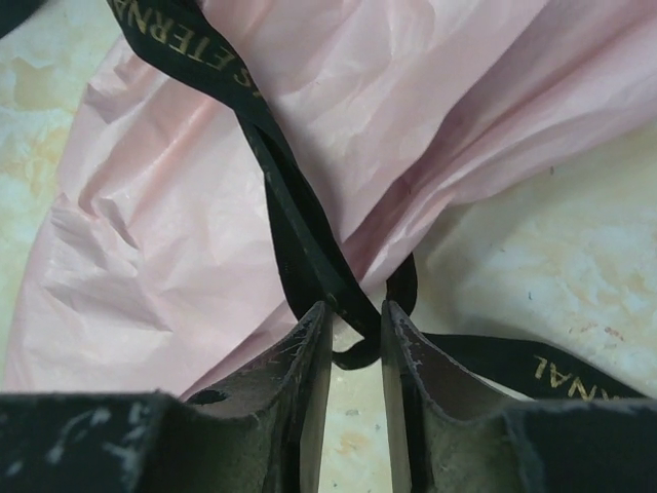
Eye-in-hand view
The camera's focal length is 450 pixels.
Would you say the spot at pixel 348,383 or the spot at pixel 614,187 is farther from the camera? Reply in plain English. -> Between the spot at pixel 348,383 and the spot at pixel 614,187, the more distant from the lens is the spot at pixel 348,383.
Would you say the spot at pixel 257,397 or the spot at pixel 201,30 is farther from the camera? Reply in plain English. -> Between the spot at pixel 257,397 and the spot at pixel 201,30, the more distant from the lens is the spot at pixel 201,30.
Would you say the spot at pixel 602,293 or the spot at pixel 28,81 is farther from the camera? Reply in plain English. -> Between the spot at pixel 602,293 and the spot at pixel 28,81, the more distant from the lens is the spot at pixel 28,81.
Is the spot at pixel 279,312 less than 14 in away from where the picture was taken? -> yes
